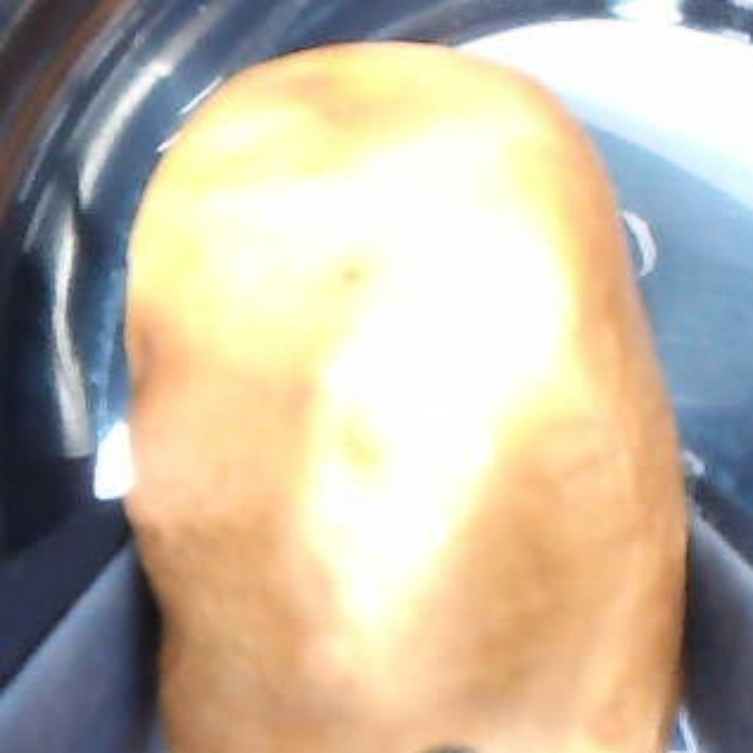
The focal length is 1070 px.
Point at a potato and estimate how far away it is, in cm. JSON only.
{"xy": [409, 514], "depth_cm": 8.4}
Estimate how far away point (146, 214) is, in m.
0.095
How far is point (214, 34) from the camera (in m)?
0.161
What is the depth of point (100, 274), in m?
0.163
